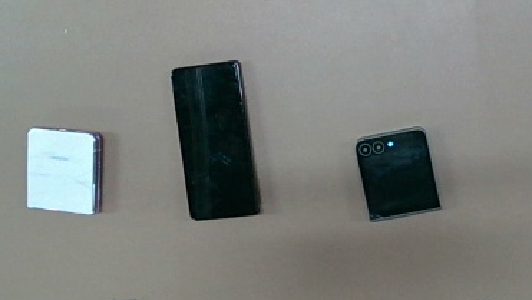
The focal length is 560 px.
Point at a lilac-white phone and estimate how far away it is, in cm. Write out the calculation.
Position in the image: (66, 171)
Endpoints: (64, 129), (64, 213)
Size in pixels = 213 - 129 = 84 px
Real size ≈ 8.7 cm
Distance from the camera = focal length · real size / size in pixels = 560 · 8.7 / 84 = 58.0 cm
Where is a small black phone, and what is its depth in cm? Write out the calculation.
Position in the image: (399, 174)
Endpoints: (389, 132), (405, 216)
Size in pixels = √((405 - 389)² + (216 - 132)²) = 86 px
Real size ≈ 8.5 cm
Distance from the camera = focal length · real size / size in pixels = 560 · 8.5 / 86 = 55.3 cm
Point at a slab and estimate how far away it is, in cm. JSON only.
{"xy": [215, 139], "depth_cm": 56.0}
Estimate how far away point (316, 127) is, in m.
0.560
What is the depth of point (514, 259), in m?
0.553
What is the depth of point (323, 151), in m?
0.561
